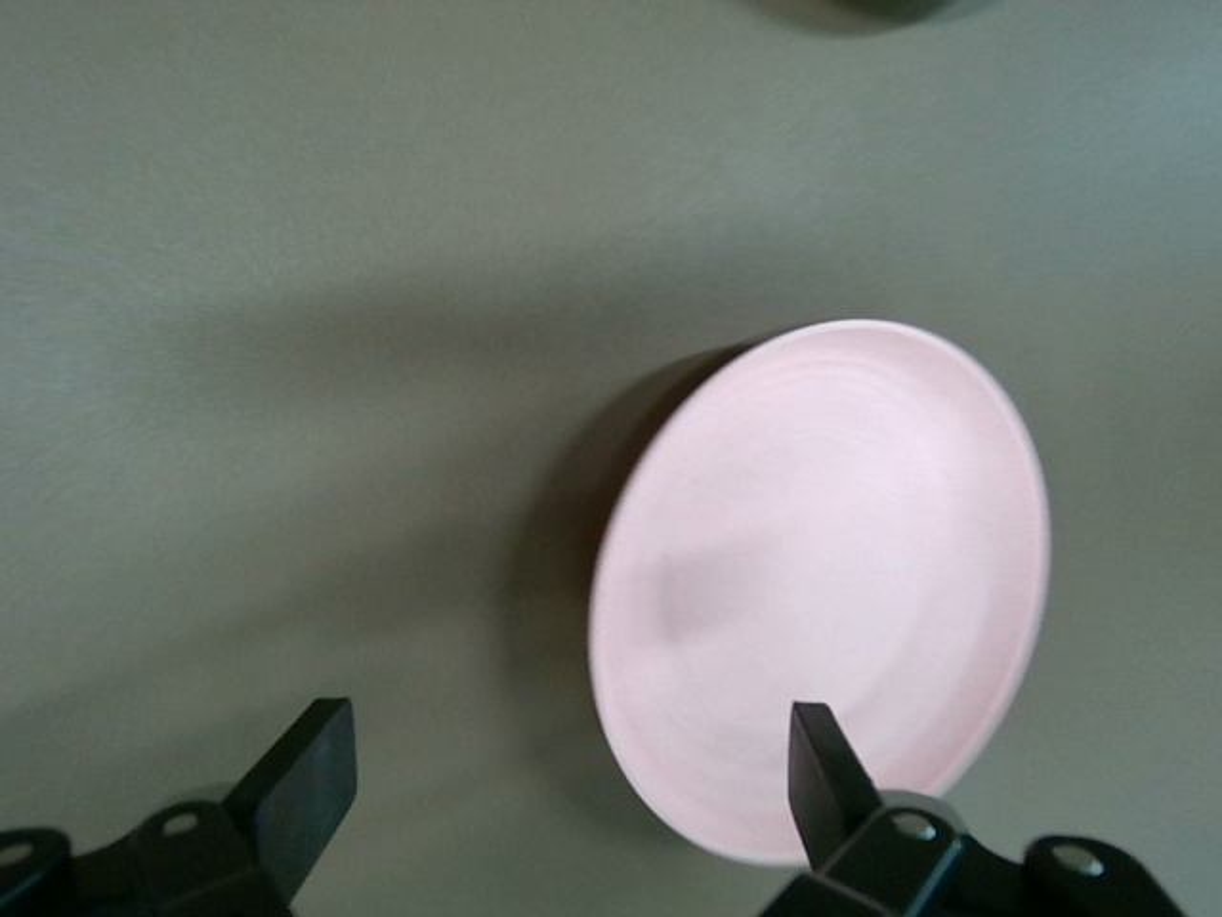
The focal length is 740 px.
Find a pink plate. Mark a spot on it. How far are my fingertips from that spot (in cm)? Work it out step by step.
Where the fingertips would meet: at (570, 746), depth ≈ 16.4 cm
Pink plate: at (821, 583), depth ≈ 29.3 cm
Ahead = object depth − fingertip depth = 29.3 − 16.4 = 12.9 cm
Right of the fingertips ≈ 9.1 cm
Down from the fingertips ≈ -1.6 cm
Straight-line distance = √(ahead² + right² + down²) = √(12.9² + 9.1² + (-1.6)²) = 15.9 cm
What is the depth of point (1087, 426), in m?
0.343
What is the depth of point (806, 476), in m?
0.281
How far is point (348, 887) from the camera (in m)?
0.245
